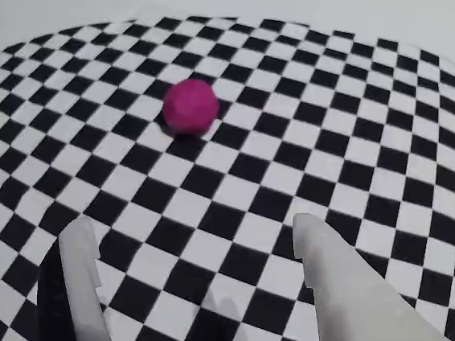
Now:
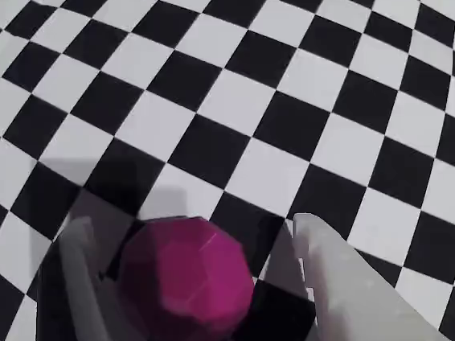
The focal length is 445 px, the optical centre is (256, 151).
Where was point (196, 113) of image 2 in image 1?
[194, 70]
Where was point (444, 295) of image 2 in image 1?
[315, 130]
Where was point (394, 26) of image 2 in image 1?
[291, 38]
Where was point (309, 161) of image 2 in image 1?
[244, 84]
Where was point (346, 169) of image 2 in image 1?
[262, 86]
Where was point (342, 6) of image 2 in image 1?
[264, 32]
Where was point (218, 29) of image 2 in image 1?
[203, 42]
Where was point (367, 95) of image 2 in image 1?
[273, 62]
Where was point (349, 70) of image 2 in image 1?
[265, 54]
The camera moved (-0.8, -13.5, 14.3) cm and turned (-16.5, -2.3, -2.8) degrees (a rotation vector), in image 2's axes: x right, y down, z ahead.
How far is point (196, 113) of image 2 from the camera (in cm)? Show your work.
Match in image 1: (194, 70)
Lens distortion: small
Corrected for the turn = (194, 70) rotated by (16.5, 2.3, 2.8) degrees = (215, -76)
Shift in y = -76 - 113 = -189 px
Pixels from centre = -76 - 151 = -227 px
Depth = (focal length * move down - pixels from centre * move ahead) / shift = (445 * (-13.5) - (-227) * 14.3) / (-189) = (-6007.5 - (-3246.1)) / (-189) = -2761.4 / (-189) = 14.6 cm
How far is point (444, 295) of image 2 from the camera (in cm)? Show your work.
Match in image 1: (315, 130)
Lens distortion: too large to triangulate
Depth by eye ~ 12.1 cm
